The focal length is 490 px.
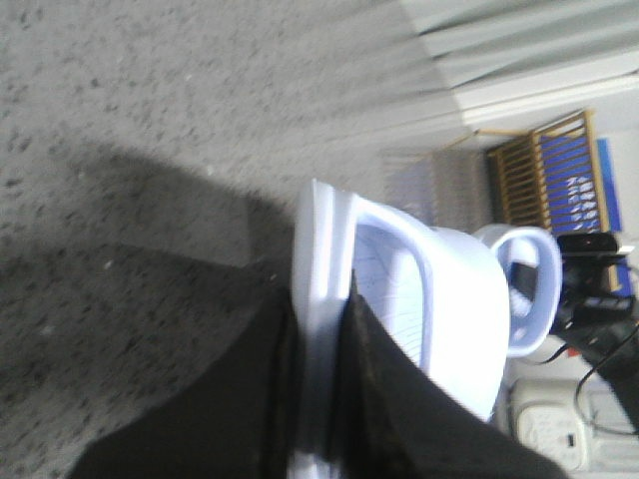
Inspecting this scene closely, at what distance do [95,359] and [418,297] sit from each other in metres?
0.118

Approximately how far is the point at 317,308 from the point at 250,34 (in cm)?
20.3

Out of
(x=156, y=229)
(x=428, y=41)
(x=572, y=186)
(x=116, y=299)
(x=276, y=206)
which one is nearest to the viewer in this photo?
(x=116, y=299)

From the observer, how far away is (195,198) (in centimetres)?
20.9

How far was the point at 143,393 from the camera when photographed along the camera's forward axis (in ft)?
0.559

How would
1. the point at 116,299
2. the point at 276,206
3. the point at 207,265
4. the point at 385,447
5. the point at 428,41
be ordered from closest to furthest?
the point at 385,447
the point at 116,299
the point at 207,265
the point at 276,206
the point at 428,41

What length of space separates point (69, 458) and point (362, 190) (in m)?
0.307

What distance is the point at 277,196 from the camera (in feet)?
0.903

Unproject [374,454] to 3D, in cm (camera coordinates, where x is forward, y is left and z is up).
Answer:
(6.1, -0.7, -2.9)

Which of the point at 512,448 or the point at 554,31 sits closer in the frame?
the point at 512,448

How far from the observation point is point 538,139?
128.7cm

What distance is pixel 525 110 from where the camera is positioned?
110.7 centimetres

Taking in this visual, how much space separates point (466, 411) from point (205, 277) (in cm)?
15.3

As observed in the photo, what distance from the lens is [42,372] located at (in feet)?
0.453

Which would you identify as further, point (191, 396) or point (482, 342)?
point (482, 342)

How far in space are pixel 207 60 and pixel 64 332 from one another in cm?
13.9

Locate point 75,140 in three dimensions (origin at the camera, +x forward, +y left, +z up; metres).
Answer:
(0.158, 0.078, 0.025)

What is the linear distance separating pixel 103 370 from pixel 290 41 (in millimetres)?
234

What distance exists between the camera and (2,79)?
139 mm

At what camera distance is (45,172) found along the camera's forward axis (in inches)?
5.78

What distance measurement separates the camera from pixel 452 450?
0.060 meters

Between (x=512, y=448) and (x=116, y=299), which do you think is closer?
(x=512, y=448)

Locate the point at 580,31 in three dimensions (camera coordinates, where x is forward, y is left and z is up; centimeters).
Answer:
(78.5, -41.4, 29.6)
